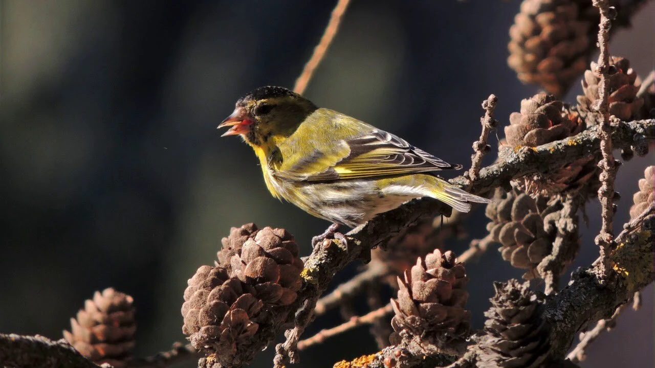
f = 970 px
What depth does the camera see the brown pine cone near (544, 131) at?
Estimated at 36.9 cm.
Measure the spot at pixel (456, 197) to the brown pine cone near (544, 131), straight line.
Around 4.2 cm.
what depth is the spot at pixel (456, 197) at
Depth: 37.1 cm.
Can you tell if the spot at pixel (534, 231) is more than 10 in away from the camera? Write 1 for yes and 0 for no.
1
